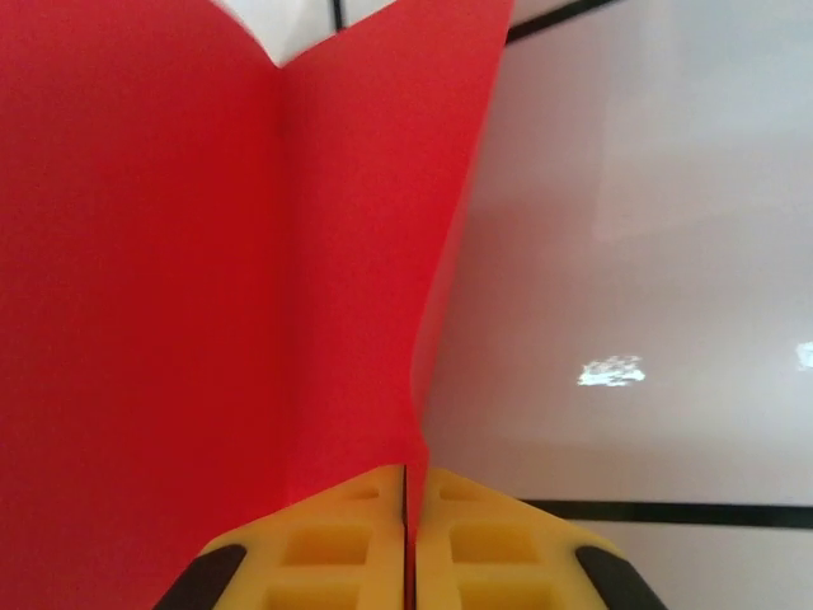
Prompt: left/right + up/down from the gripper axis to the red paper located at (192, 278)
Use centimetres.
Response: Correction is 4.6 centimetres to the left and 3.1 centimetres up.

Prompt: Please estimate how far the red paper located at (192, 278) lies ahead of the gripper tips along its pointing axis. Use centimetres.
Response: 2.7 centimetres or so.

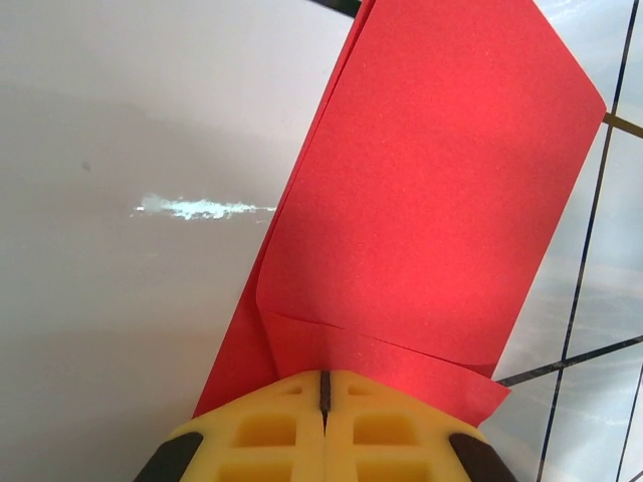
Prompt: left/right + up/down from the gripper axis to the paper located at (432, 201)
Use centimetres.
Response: Correction is 2.8 centimetres to the right and 3.6 centimetres up.

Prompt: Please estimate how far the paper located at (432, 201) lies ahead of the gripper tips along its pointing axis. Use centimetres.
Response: 3.0 centimetres or so.

